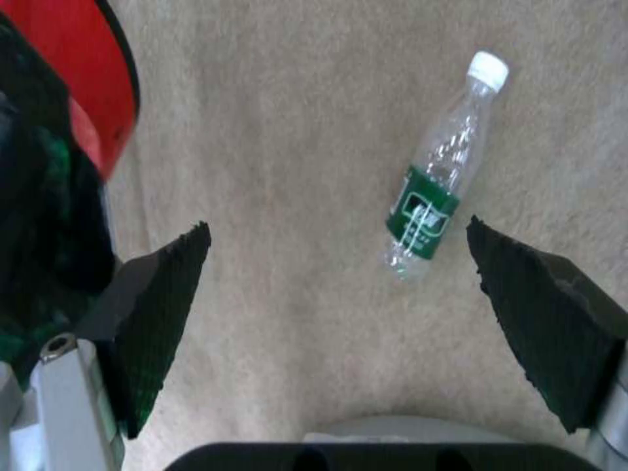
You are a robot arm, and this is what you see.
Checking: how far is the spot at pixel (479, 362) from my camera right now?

37.6 cm

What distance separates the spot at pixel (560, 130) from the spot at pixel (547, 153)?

1.8 cm

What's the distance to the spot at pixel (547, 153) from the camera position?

31.1 cm

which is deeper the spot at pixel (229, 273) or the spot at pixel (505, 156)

The spot at pixel (229, 273)

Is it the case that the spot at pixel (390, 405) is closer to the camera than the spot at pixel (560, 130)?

No

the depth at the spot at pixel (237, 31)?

44.3 cm

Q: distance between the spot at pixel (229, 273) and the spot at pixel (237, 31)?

27.9 cm

